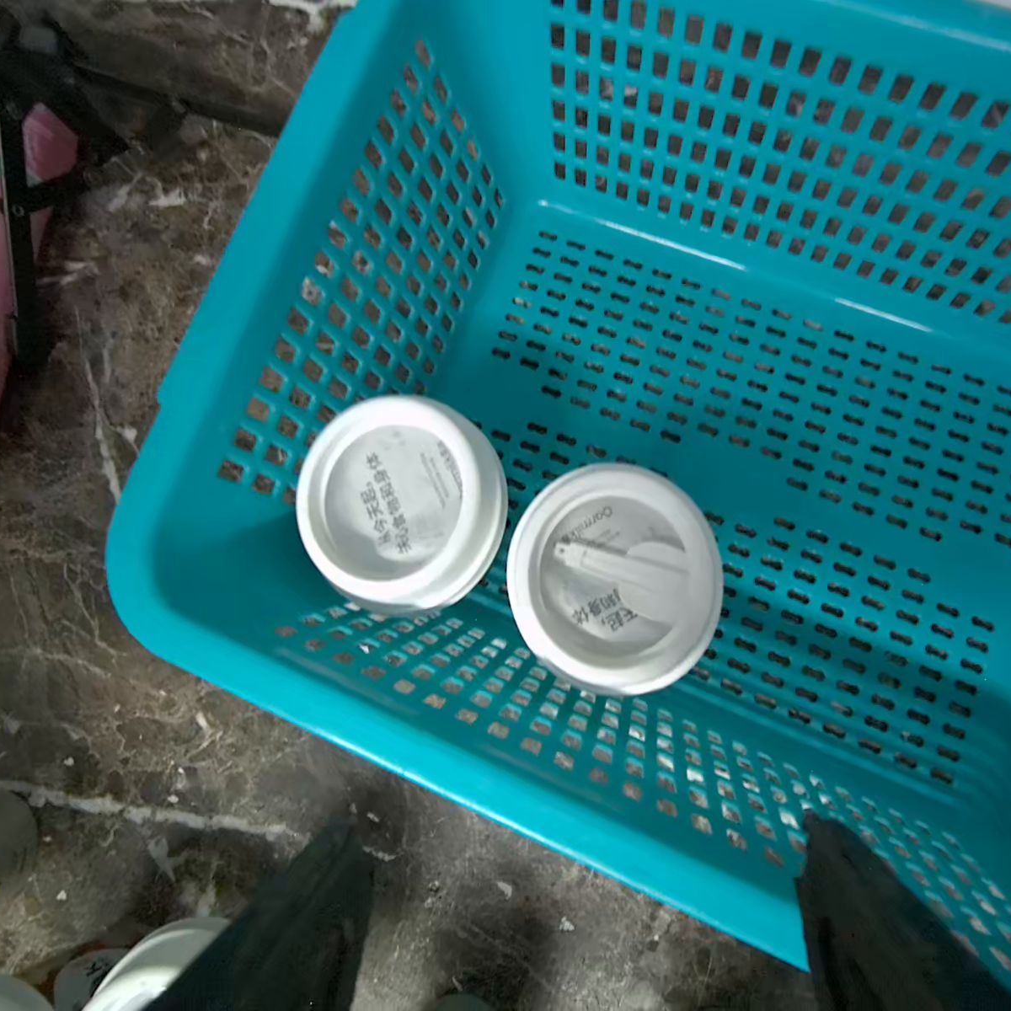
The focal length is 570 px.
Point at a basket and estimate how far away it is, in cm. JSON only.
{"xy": [952, 275], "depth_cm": 24.1}
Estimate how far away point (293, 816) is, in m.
0.254
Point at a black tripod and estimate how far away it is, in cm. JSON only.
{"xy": [20, 61], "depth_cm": 23.9}
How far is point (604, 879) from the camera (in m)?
0.241
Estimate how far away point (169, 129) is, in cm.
27.9
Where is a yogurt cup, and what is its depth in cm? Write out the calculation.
Location: (615, 580)
Edges: (508, 560), (722, 596)
Size in pixels = √((722 − 508)² + (596 − 560)²) = 217 px
Actual size ≈ 6.8 cm
Depth = focal length × actual size ÷ size in pixels = 570 × 6.8 ÷ 217 = 17.9 cm
